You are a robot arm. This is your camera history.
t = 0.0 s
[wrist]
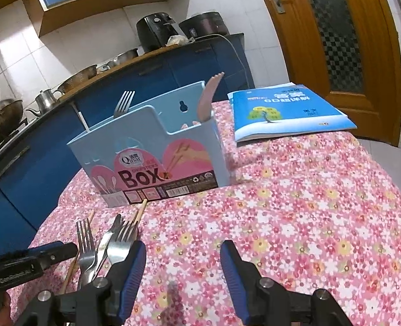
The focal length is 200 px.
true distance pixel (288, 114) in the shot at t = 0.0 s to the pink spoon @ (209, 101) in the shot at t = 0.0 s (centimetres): 18.5
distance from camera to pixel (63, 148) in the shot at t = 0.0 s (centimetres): 55.9
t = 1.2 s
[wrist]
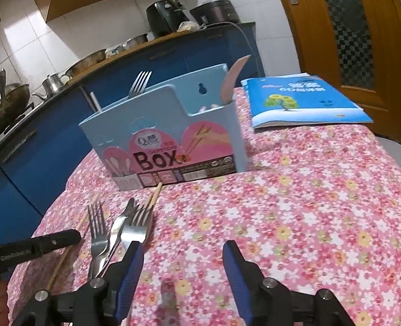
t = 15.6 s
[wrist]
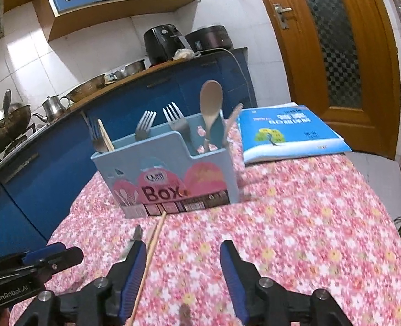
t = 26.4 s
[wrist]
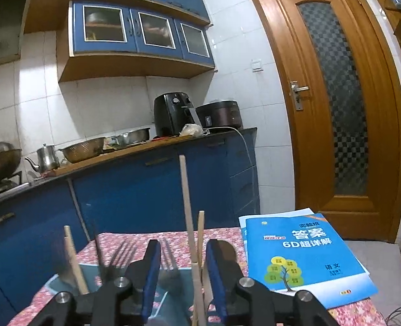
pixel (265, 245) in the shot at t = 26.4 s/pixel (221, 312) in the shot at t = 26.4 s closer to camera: pixel (221, 312) in the shot at t = 26.4 s
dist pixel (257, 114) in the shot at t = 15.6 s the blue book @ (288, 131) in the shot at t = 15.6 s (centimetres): 13.4
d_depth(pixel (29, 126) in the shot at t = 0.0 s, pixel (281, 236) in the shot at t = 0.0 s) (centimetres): 29.9
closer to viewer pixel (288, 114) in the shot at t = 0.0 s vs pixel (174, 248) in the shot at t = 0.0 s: pixel (174, 248) in the shot at t = 0.0 s
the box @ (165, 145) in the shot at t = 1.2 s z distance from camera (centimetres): 20.7
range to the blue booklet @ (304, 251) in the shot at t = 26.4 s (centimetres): 28.5
